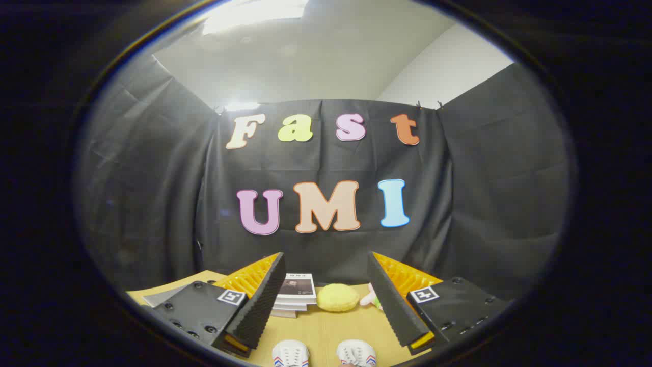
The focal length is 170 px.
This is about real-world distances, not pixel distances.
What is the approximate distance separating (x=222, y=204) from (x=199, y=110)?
2.944 ft

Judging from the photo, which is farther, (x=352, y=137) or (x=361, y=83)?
(x=361, y=83)

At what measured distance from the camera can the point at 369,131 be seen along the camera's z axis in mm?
1047

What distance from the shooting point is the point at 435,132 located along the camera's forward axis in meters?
1.016

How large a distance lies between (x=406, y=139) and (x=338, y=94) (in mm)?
1590

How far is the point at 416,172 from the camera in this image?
0.974 metres

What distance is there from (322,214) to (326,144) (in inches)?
19.66

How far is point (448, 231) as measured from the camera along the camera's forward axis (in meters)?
0.873

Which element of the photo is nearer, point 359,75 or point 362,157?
point 362,157

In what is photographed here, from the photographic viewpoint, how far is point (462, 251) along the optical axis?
29.03 inches

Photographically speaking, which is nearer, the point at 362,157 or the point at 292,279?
the point at 292,279

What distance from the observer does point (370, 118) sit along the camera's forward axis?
1.075 meters

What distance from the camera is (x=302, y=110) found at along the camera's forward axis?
3.581ft

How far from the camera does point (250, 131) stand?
105.0cm

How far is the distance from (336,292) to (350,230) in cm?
44.7

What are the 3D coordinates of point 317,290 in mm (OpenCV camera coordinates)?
(-54, 512, 619)

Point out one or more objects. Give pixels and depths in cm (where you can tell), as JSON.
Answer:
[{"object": "yellow plush toy", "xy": [337, 297], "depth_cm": 49.4}, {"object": "wooden table", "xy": [326, 326]}]

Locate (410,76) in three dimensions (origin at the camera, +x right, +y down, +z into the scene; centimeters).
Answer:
(93.3, -149.5, 131.1)
